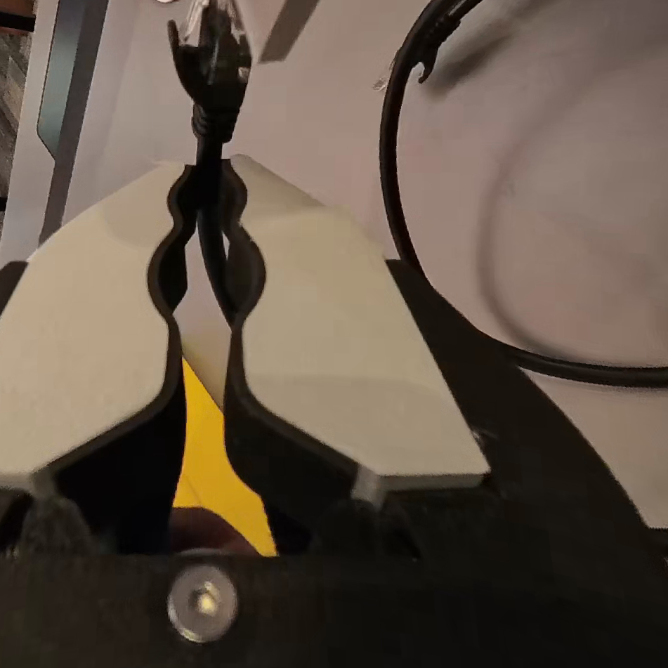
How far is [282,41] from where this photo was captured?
0.261ft

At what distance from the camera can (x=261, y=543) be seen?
30.6 cm

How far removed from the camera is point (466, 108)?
226 millimetres

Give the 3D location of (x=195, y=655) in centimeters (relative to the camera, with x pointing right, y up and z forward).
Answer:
(-1.2, -2.5, 5.2)

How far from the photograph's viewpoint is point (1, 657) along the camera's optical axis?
1.88 inches

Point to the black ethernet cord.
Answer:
[208, 127]

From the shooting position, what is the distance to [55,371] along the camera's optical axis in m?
0.071

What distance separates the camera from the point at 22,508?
0.060 m

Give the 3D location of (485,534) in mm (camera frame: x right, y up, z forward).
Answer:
(14, -19, 68)

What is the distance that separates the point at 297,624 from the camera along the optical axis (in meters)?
0.054

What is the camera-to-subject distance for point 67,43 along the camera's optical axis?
470 millimetres
